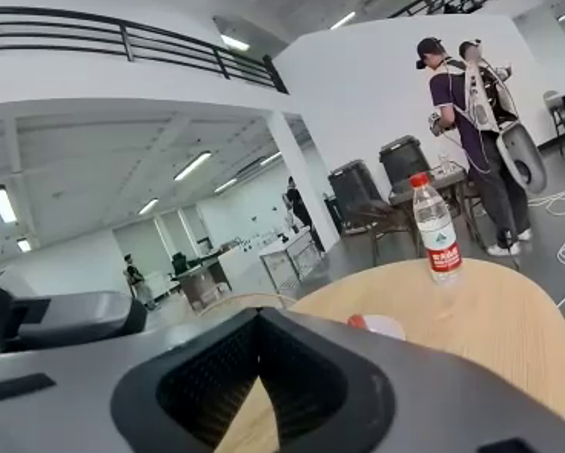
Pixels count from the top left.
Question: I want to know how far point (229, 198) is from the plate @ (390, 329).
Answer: The distance is about 562.3cm.

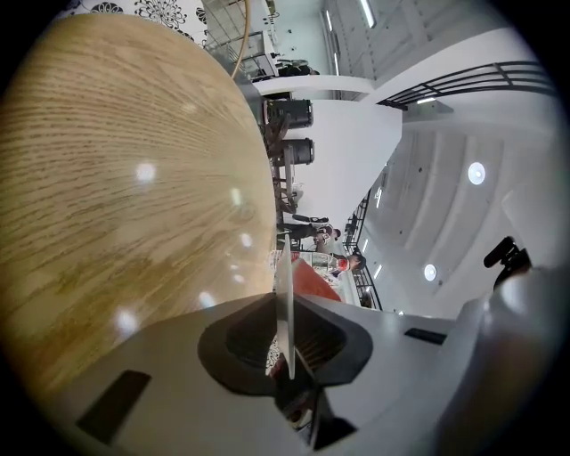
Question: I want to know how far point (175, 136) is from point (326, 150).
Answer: The distance is about 344.8cm.

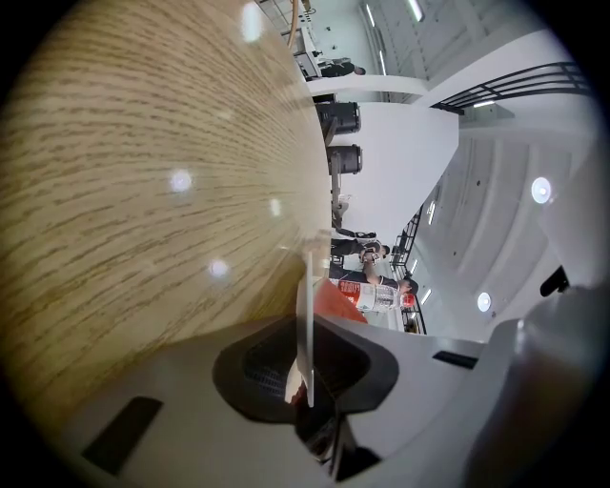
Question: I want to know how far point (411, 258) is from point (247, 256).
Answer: The distance is about 701.8cm.

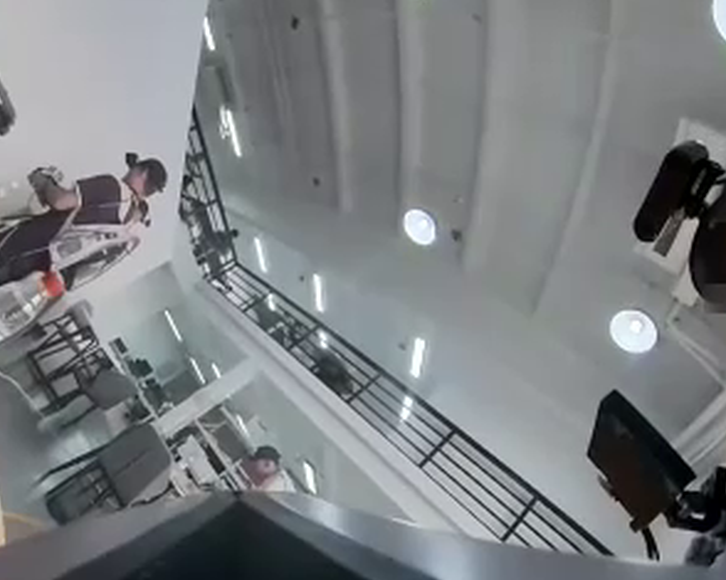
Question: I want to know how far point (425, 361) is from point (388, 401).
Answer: The distance is about 87.8cm.

